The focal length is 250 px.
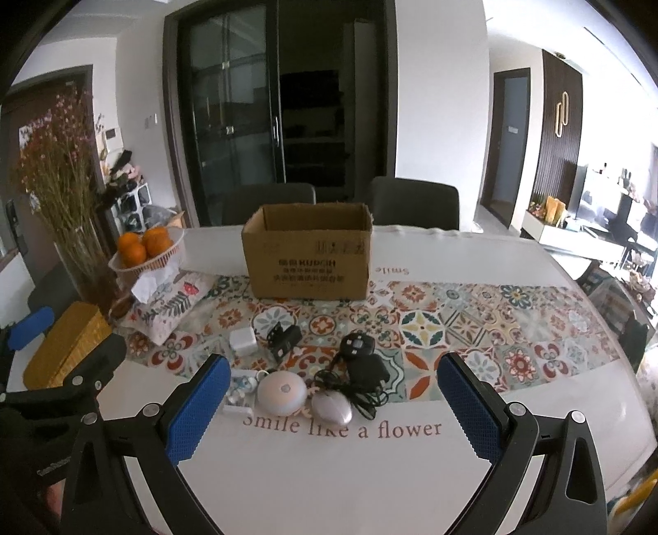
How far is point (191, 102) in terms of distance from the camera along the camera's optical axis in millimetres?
1265

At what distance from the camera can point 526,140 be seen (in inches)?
74.49

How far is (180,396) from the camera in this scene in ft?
0.243

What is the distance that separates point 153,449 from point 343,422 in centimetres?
28.5

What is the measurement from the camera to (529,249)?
2.287ft

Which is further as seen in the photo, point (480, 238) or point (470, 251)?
point (480, 238)

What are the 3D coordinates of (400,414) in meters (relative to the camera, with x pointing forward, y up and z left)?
(0.314, -0.184, -0.096)

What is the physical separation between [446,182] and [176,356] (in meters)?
1.675

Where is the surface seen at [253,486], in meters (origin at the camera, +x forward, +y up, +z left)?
(0.230, -0.254, 0.099)

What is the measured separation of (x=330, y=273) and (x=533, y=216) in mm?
2696

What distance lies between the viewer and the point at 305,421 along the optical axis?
31.0 centimetres

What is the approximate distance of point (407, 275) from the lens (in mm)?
579

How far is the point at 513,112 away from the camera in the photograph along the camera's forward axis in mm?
2235

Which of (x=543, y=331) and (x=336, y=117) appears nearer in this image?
(x=543, y=331)

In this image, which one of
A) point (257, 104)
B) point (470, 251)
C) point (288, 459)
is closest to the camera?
point (288, 459)

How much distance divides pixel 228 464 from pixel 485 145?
1875 mm

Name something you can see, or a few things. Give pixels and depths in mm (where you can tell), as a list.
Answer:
- round white puck (283, 393): 314 mm
- coiled cable (362, 366)
- black adapter (284, 338): 402 mm
- silver mouse (332, 408): 301 mm
- floral tissue pack (173, 305): 435 mm
- white charger cube (243, 340): 393 mm

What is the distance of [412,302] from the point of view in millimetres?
502
